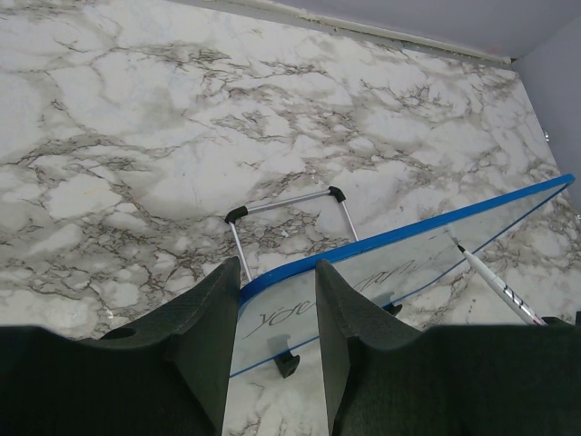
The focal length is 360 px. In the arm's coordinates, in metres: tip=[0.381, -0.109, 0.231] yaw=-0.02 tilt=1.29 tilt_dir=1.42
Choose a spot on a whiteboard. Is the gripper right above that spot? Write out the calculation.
Whiteboard: at (285, 309)
Going straight down, the gripper lands at: (276, 267)
Error right in the image ≈ 0.025 m
Error up in the image ≈ -0.009 m
Image right, in the arm's axes = (cos(yaw), sin(yaw)) = (cos(-0.02), sin(-0.02)) = (1.000, -0.020)
Image up, in the arm's axes = (-sin(yaw), cos(yaw)) = (0.020, 1.000)
Move = error right × image right + error up × image up = 0.025 × (1.000, -0.020) + (-0.009) × (0.020, 1.000) = (0.025, -0.009) m
Goal = tip + move = (0.381, -0.109) + (0.025, -0.009) = (0.406, -0.118) m
Distance to move = √(0.025² + (-0.009)²) = 0.027 m
Lined up (within 0.02 m)? 0.027 ≥ 0.02, so no
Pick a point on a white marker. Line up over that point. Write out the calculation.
White marker: at (499, 286)
Going straight down, the gripper lands at: (276, 267)
Error right in the image ≈ 0.200 m
Error up in the image ≈ 0.018 m (measured in the arm's xy plane; from this camera angle, the point appears below the landing spot)
Image right, in the arm's axes = (cos(yaw), sin(yaw)) = (cos(-0.02), sin(-0.02)) = (1.000, -0.020)
Image up, in the arm's axes = (-sin(yaw), cos(yaw)) = (0.020, 1.000)
Move = error right × image right + error up × image up = 0.200 × (1.000, -0.020) + 0.018 × (0.020, 1.000) = (0.200, 0.014) m
Goal = tip + move = (0.381, -0.109) + (0.200, 0.014) = (0.581, -0.095) m
Distance to move = √(0.200² + 0.014²) = 0.200 m
Lined up already (within 0.02 m)? 0.200 ≥ 0.02, so no
